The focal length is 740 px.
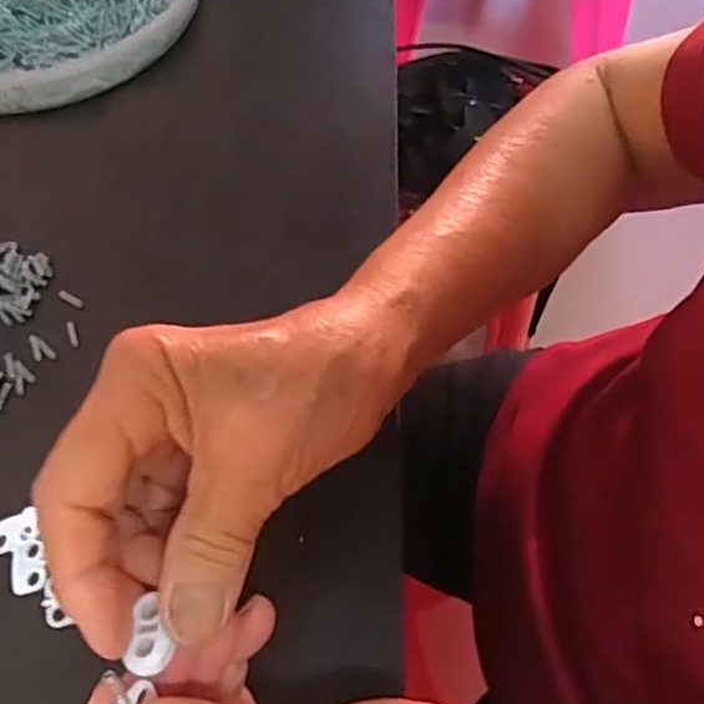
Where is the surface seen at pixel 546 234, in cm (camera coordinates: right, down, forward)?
(8.0, -4.9, 30.4)

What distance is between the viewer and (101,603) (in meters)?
0.20

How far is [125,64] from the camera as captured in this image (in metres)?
0.39

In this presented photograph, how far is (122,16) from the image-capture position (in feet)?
1.32

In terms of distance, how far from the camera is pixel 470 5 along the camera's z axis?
155.1 cm

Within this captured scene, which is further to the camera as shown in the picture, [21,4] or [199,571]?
[21,4]

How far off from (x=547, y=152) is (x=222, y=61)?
0.21 metres

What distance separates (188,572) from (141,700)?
0.03 metres

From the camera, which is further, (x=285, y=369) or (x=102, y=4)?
(x=102, y=4)

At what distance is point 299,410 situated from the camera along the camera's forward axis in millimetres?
204

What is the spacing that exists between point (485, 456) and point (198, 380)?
0.33 m

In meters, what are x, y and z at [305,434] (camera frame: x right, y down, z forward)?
(-0.013, 0.022, 0.205)

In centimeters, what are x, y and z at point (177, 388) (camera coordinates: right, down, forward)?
(-4.8, 0.9, 20.4)

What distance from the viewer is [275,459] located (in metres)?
0.20

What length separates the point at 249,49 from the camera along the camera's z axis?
0.42m

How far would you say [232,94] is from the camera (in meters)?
0.41

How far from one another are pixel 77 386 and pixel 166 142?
0.510ft

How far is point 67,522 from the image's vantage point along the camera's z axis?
0.20 m

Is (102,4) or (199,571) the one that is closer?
(199,571)

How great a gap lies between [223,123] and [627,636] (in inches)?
12.62
